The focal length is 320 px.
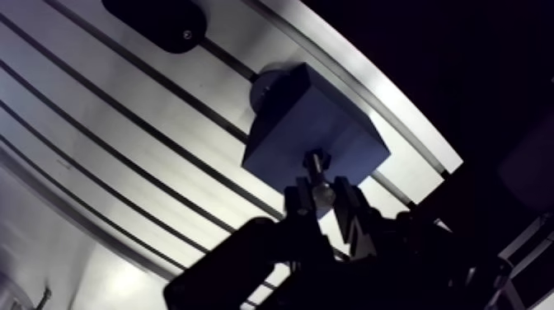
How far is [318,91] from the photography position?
0.620 ft

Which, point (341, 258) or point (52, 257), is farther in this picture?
point (52, 257)

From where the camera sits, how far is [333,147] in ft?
0.68

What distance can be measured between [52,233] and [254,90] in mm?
350

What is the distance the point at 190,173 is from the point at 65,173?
0.537 feet

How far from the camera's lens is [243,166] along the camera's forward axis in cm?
21.6

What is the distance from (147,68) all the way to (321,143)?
170 millimetres

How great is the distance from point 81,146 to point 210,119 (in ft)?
0.50

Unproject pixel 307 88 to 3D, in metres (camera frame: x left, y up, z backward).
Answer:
(-0.026, 0.042, -0.189)

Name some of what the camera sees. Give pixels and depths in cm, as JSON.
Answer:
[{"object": "round metal disc", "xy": [265, 82], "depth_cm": 24.7}, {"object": "square blue block", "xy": [317, 115], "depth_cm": 19.6}]

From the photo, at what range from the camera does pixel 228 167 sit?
30.2 centimetres

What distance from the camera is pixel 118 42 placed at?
0.804ft

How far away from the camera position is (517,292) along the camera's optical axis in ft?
5.57

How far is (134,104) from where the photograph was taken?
0.27m

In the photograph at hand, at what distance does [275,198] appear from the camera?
316mm

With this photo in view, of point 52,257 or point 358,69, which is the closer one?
point 358,69

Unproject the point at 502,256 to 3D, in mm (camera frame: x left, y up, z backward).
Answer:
(-1656, -688, -1668)

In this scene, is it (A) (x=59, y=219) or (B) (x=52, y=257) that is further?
(B) (x=52, y=257)
